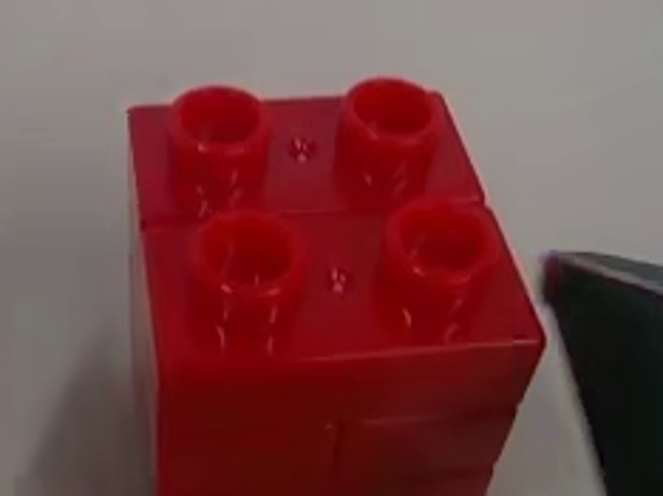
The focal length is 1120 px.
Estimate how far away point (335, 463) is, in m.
0.10
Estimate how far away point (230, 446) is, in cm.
9.2
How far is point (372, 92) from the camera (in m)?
0.10
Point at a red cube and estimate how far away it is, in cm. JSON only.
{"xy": [324, 327], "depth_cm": 8.8}
